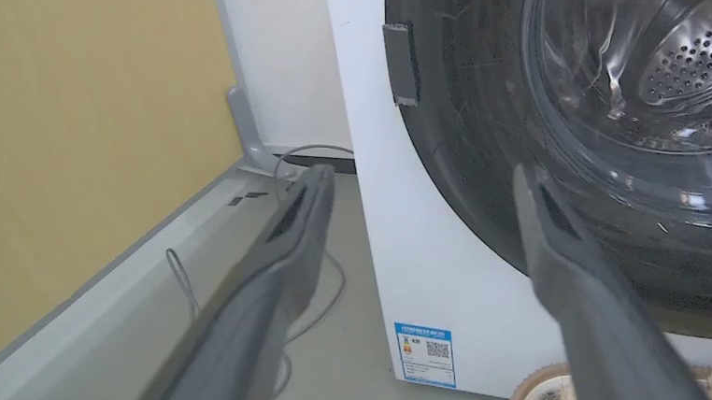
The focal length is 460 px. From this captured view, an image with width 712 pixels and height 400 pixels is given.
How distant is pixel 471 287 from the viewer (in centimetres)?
47.6

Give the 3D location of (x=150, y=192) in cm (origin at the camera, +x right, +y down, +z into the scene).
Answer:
(-38.3, -1.8, 93.9)

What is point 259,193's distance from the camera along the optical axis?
1.16m

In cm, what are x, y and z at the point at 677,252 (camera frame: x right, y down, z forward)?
(26.0, 4.6, 33.9)

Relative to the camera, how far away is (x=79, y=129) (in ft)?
2.60

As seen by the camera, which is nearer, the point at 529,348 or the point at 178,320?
the point at 529,348

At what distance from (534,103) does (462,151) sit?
7.3 centimetres

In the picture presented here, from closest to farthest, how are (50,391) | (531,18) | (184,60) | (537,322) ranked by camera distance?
(531,18) < (537,322) < (50,391) < (184,60)

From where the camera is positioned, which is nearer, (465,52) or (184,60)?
(465,52)

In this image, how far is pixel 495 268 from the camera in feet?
1.47

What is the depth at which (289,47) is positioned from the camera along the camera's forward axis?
1.02m

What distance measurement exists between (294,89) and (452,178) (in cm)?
77.9

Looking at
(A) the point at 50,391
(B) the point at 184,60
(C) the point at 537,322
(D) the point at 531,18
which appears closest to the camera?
(D) the point at 531,18

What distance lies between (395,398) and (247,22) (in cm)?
81.4

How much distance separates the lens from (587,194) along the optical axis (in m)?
0.37

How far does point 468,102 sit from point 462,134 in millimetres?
26

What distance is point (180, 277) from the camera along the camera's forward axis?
0.95 metres

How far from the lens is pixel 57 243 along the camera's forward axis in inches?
31.40

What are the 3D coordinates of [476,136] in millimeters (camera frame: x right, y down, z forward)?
(94, -49, 352)

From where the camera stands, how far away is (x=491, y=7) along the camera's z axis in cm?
30.6

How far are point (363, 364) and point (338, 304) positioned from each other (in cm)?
13.1

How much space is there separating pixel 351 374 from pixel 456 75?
502mm

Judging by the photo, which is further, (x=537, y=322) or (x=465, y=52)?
(x=537, y=322)
